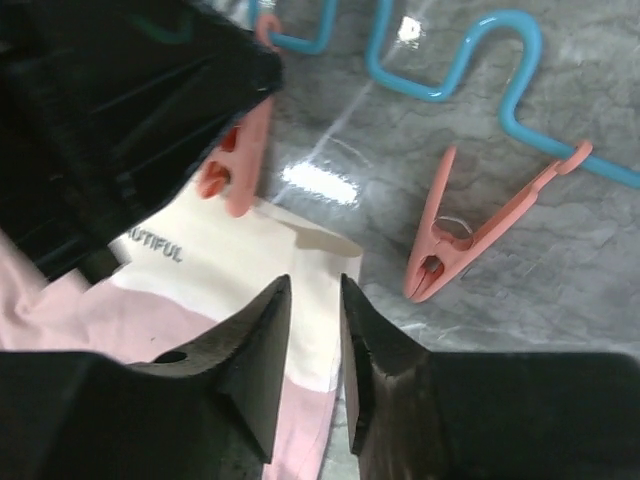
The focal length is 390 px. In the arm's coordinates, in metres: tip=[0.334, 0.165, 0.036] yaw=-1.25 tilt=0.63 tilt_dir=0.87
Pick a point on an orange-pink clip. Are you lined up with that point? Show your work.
Orange-pink clip: at (441, 255)
Where the gripper would land if lowered straight down: (330, 268)
Gap right in the picture ~ 0.045 m
Gap up in the picture ~ 0.014 m
Picture right, in the arm's axes = (cos(yaw), sin(yaw)) = (cos(-1.25), sin(-1.25)) = (0.315, -0.949)
Picture up, in the arm's axes = (-sin(yaw), cos(yaw)) = (0.949, 0.315)
Move = gap right * picture right + gap up * picture up = 0.045 * (0.315, -0.949) + 0.014 * (0.949, 0.315) = (0.027, -0.038) m
Goal = tip + move = (0.334, 0.165) + (0.027, -0.038) = (0.361, 0.127) m
Length of the move = sqrt(0.027**2 + (-0.038)**2) = 0.047 m
Lined up (within 0.02 m)? 0.047 >= 0.02, so no
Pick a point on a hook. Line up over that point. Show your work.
Hook: at (518, 20)
Where the gripper would land if lowered straight down: (330, 268)
Gap right in the picture ~ 0.059 m
Gap up in the picture ~ 0.089 m
Picture right, in the arm's axes = (cos(yaw), sin(yaw)) = (cos(-1.25), sin(-1.25)) = (0.315, -0.949)
Picture up, in the arm's axes = (-sin(yaw), cos(yaw)) = (0.949, 0.315)
Move = gap right * picture right + gap up * picture up = 0.059 * (0.315, -0.949) + 0.089 * (0.949, 0.315) = (0.103, -0.028) m
Goal = tip + move = (0.334, 0.165) + (0.103, -0.028) = (0.437, 0.137) m
Length of the move = sqrt(0.103**2 + (-0.028)**2) = 0.107 m
Lined up before the move (within 0.02 m)? 0.107 >= 0.02, so no
